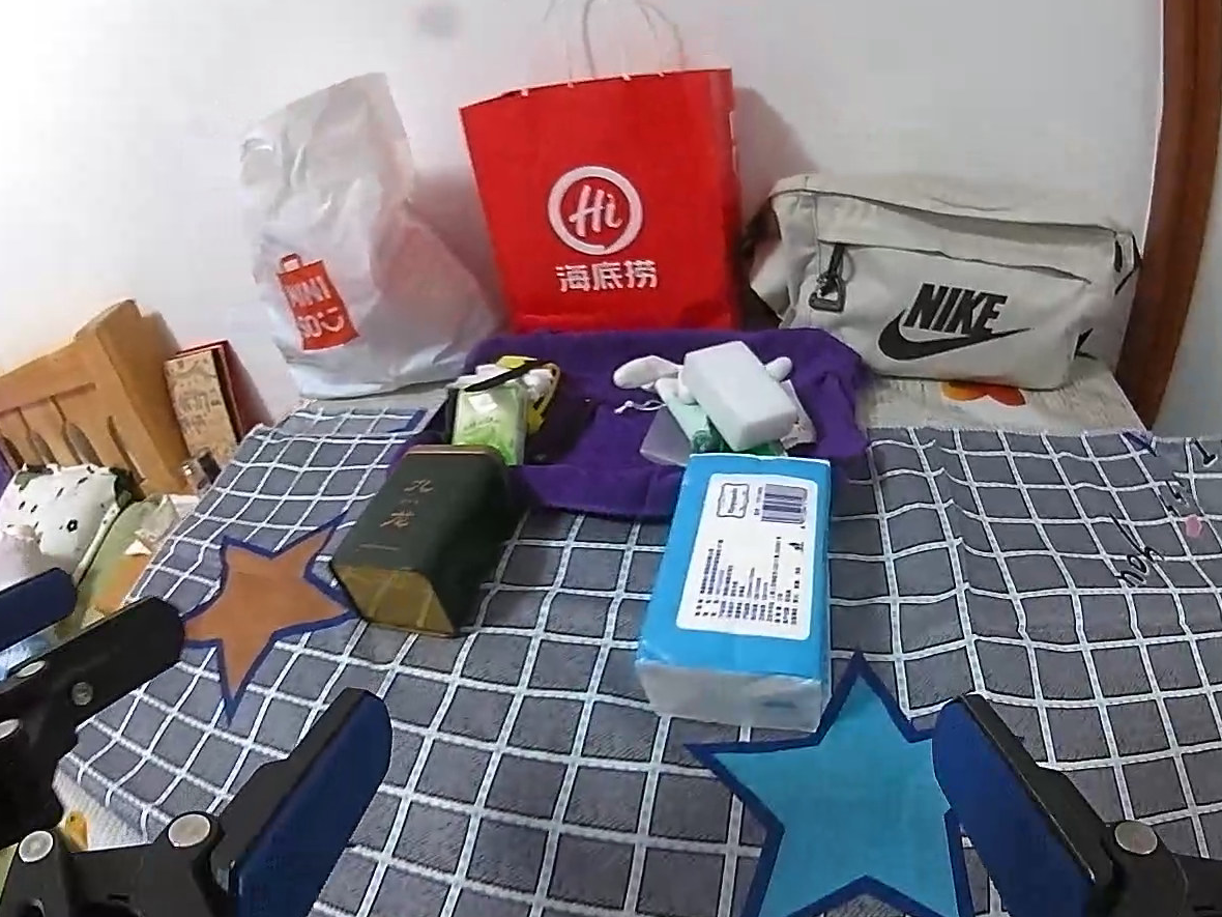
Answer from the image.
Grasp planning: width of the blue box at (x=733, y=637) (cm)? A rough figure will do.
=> 9 centimetres.
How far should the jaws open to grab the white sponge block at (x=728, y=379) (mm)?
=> 54 millimetres.
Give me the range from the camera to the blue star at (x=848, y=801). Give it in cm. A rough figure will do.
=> 28 centimetres.
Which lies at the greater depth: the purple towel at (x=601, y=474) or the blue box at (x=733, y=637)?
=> The purple towel.
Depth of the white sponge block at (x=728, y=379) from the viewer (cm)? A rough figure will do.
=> 45 centimetres.
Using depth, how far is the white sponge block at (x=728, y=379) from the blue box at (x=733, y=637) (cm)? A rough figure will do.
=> 22 centimetres.
